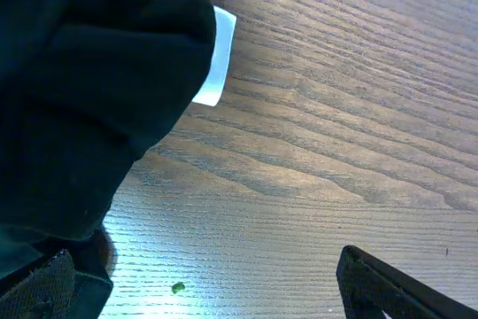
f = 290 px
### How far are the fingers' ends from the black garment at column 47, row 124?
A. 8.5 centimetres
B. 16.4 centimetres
A

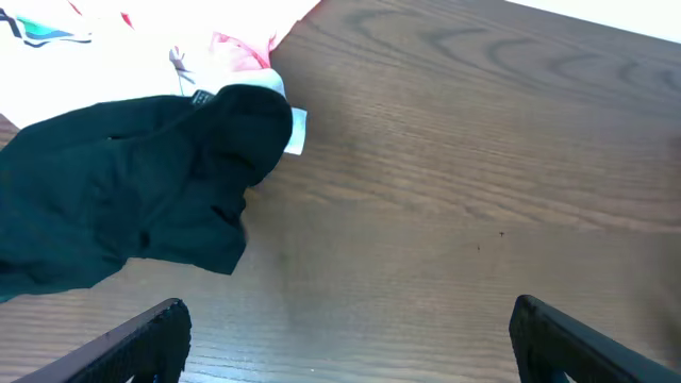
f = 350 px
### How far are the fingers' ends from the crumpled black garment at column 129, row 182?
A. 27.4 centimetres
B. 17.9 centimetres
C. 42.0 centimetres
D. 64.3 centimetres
A

